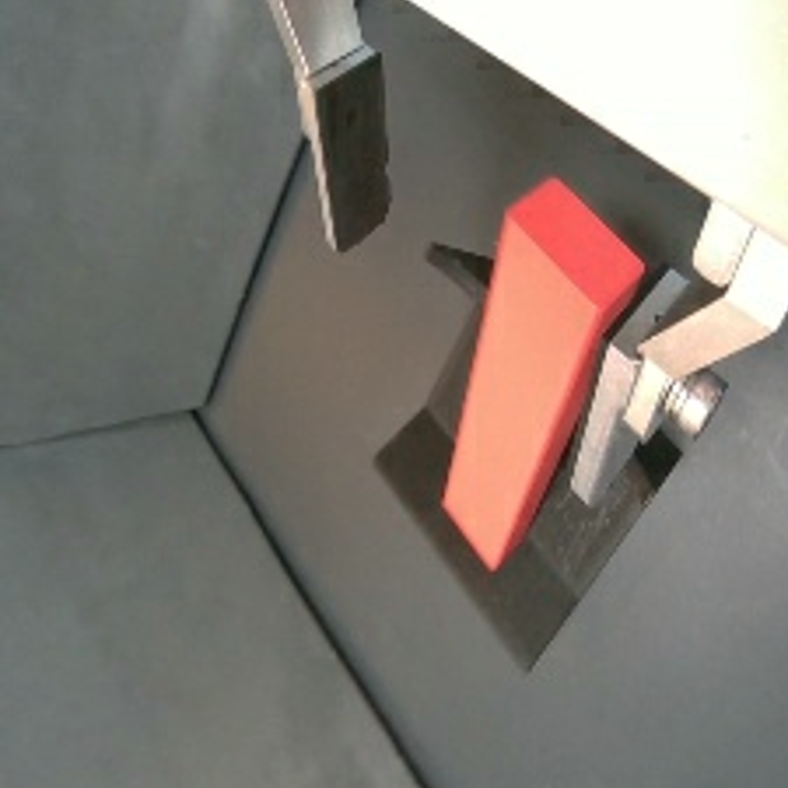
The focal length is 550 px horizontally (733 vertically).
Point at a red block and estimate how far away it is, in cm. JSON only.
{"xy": [562, 281], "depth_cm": 16.9}
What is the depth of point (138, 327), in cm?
40.0
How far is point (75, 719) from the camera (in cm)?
35.9
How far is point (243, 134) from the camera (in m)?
0.35
